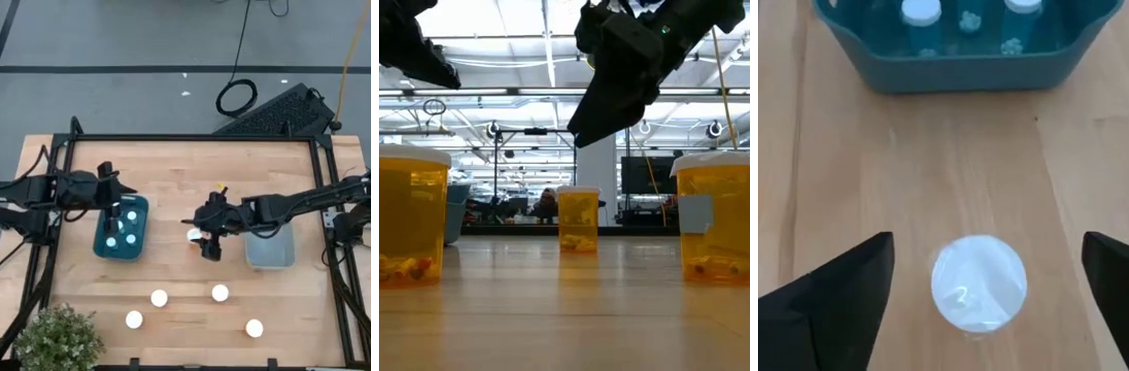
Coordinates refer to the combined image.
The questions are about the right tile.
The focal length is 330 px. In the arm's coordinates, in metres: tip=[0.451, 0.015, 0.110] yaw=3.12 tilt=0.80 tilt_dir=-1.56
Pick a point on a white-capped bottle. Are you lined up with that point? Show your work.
White-capped bottle: at (979, 285)
Where the gripper would land if lowered straight down: (981, 272)
Gap right in the picture ≈ -0.001 m
Gap up in the picture ≈ -0.006 m
Picture right, in the arm's axes = (cos(yaw), sin(yaw)) = (cos(3.12), sin(3.12)) = (-1.000, 0.022)
Picture up, in the arm's axes = (-sin(yaw), cos(yaw)) = (-0.022, -1.000)
Move = gap right × picture right + gap up × picture up = -0.001 × (-1.000, 0.022) + (-0.006) × (-0.022, -1.000) = (0.001, 0.006) m
Target = tip + move = (0.451, 0.015) + (0.001, 0.006) = (0.452, 0.021) m
Length of the move = √(0.001² + 0.006²) = 0.006 m
Lined up (within 0.02 m)? 0.006 < 0.02, so yes
